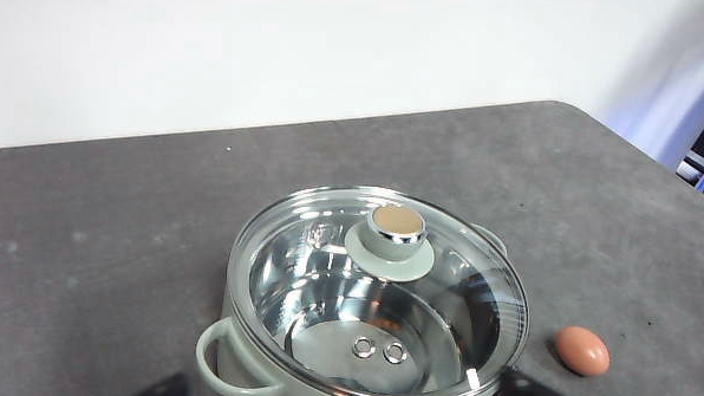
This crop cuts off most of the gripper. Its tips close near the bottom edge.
teleop check: sideways distance from claw to the lid?
=> 0.027m to the right
The pot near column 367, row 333: left or right of the hand?
=> Right
I'd like the distance from the camera to the pot.
=> 0.542m
